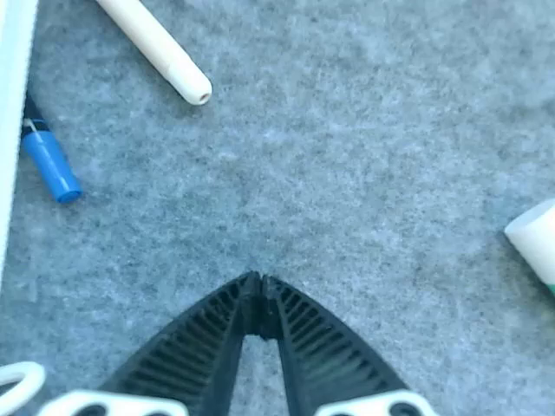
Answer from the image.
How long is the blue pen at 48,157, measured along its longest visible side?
The true length of the blue pen at 48,157, not its pixel size, is 3.4 cm.
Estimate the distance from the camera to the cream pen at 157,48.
The cream pen at 157,48 sits 14.0 cm from the camera.
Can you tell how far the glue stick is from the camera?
The camera's distance to the glue stick comes out to 12.7 cm.
